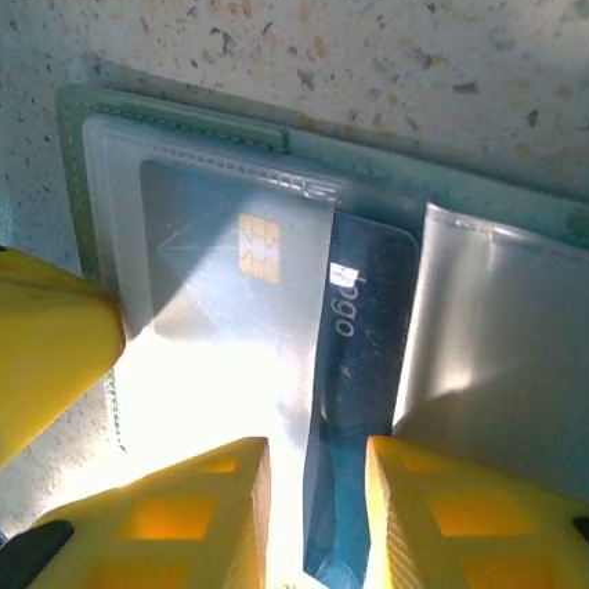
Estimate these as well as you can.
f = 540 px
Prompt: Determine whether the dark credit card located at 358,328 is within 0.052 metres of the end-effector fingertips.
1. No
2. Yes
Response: 2

